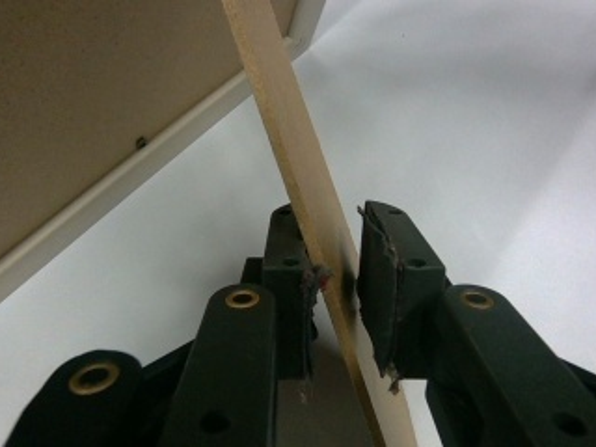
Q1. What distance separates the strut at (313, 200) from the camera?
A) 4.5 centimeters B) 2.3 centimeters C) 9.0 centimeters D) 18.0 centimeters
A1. C) 9.0 centimeters

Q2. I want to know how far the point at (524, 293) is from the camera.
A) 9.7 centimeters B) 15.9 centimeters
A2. B) 15.9 centimeters

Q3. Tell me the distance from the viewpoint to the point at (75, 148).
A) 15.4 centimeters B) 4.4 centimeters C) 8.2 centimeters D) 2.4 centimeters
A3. A) 15.4 centimeters

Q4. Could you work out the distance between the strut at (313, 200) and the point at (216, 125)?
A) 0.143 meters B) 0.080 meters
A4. A) 0.143 meters

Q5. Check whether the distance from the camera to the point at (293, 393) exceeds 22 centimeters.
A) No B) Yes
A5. A) No

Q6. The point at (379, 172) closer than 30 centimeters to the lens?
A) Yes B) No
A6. A) Yes

